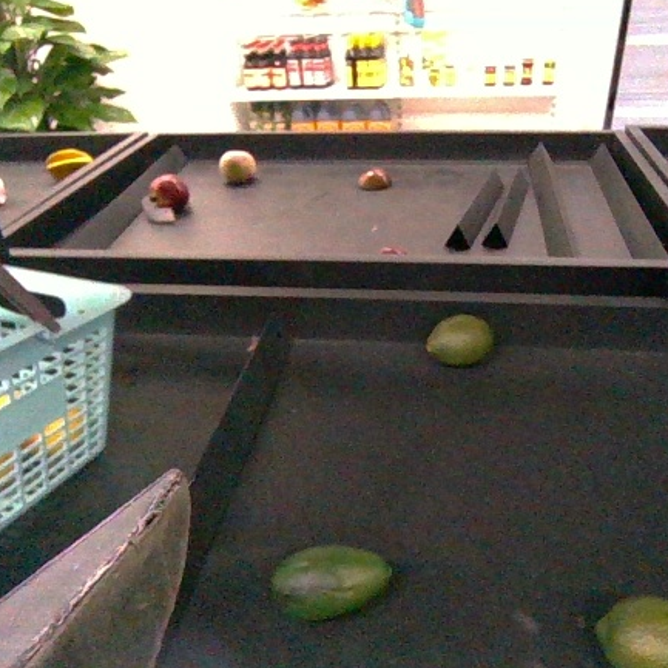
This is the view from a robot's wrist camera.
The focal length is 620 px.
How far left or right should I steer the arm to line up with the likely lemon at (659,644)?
It's 18.0 cm to the right.
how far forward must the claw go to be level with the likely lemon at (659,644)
Looks like 19.5 cm.
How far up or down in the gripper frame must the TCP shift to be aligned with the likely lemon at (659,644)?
Go 31.7 cm down.
